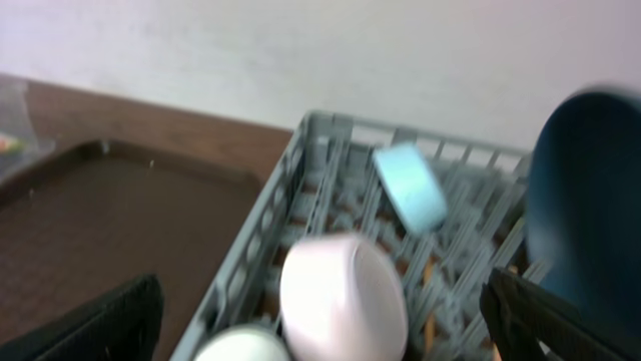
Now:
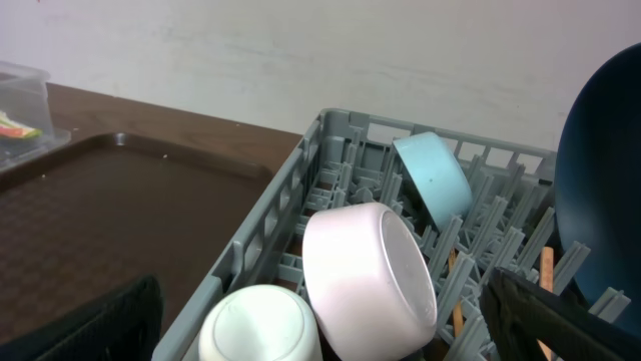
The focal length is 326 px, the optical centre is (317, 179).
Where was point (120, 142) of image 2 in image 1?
[106, 150]
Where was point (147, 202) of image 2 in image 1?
[137, 215]
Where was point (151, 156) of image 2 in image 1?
[138, 163]
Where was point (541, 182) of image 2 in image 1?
[519, 180]
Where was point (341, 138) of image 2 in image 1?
[325, 140]
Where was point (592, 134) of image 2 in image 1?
[560, 157]
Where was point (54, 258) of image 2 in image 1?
[50, 282]
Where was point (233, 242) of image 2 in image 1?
[217, 281]
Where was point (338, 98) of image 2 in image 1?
[323, 94]
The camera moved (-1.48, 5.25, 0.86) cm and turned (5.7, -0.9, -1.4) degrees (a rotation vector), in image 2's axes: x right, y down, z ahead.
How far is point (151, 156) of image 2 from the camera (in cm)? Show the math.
Same point in image 1: (138, 163)
Lens distortion: small
With the camera's turn undone = (138, 163) rotated by (-5.7, 0.9, 1.4) degrees = (145, 191)
Shift in y = 191 - 156 = 35 px
Pixels from centre = 191 - 179 = 12 px
Depth = (focal length * move down - pixels from centre * move ahead) / shift = (326 * 5.25 - 12 * 0.86) / 35 = (1711.5 - 10.32) / 35 = 1701.18 / 35 = 48.6 cm
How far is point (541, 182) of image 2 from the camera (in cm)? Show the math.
Same point in image 1: (519, 180)
Lens distortion: small
With the camera's turn undone = (519, 180) rotated by (-5.7, 0.9, 1.4) degrees = (527, 218)
Shift in y = 218 - 182 = 36 px
Pixels from centre = 218 - 179 = 39 px
Depth = (focal length * move down - pixels from centre * move ahead) / shift = (326 * 5.25 - 39 * 0.86) / 36 = (1711.5 - 33.54) / 36 = 1677.96 / 36 = 46.6 cm
